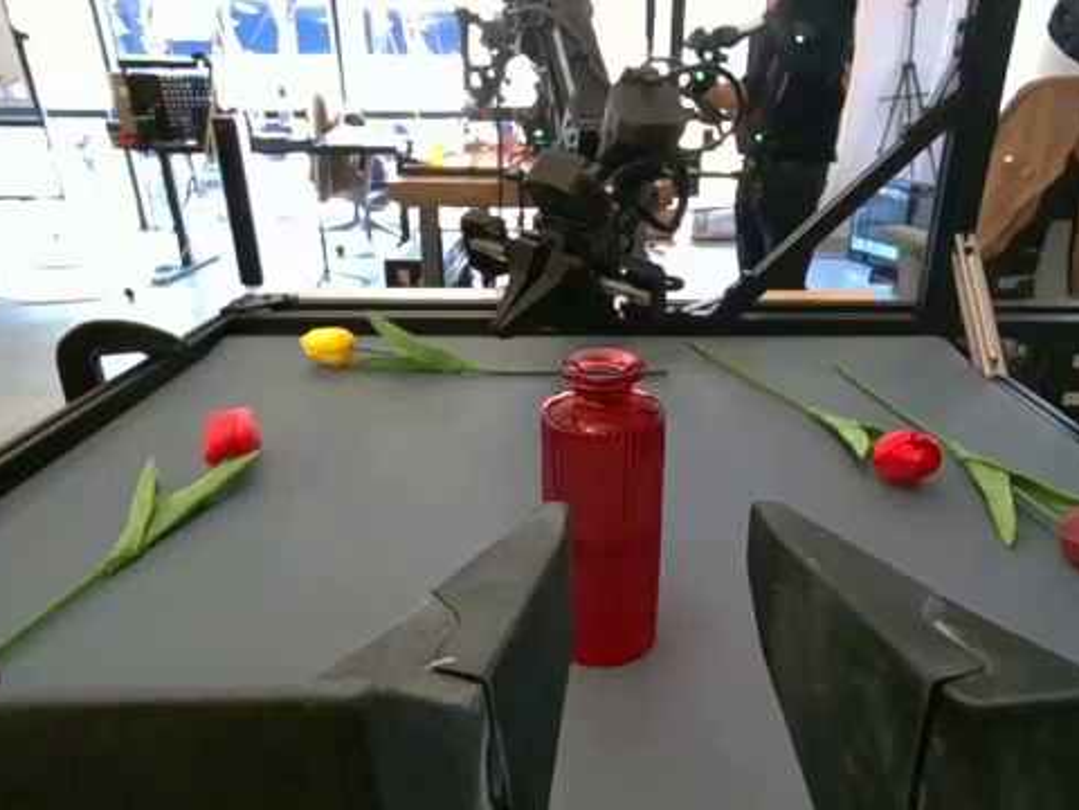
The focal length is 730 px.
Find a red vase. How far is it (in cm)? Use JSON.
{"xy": [603, 419], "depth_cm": 28.2}
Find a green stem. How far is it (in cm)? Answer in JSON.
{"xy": [30, 628], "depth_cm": 33.8}
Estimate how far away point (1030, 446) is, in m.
0.518
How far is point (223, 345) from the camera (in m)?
0.710
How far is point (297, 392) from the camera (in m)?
0.603
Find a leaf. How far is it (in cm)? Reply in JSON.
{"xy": [434, 356], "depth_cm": 65.1}
